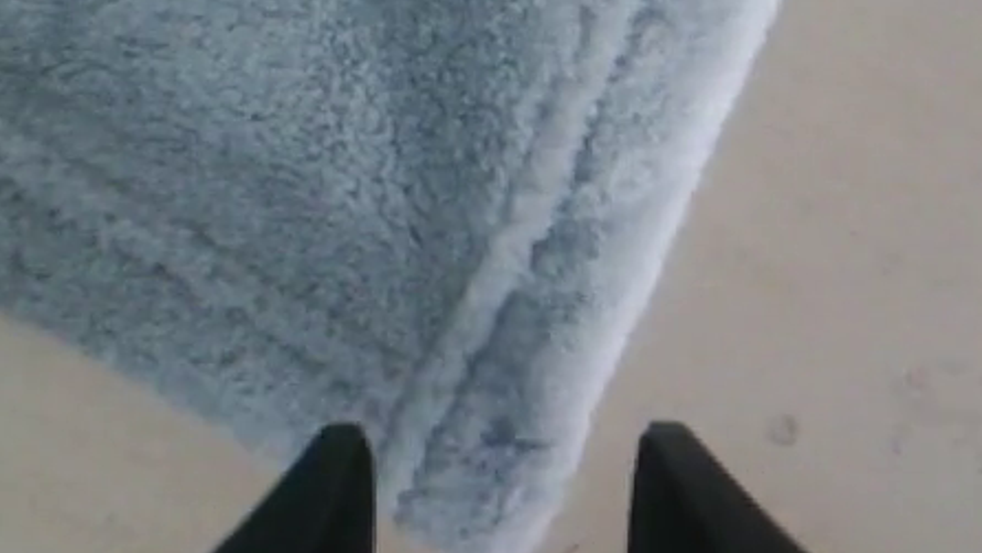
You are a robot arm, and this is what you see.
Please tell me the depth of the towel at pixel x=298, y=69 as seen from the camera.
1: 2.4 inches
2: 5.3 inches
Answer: 2
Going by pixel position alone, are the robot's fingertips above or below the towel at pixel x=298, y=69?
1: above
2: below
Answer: 2
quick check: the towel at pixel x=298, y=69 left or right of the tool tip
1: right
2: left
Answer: 2
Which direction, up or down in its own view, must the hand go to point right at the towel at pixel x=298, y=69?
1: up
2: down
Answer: 1
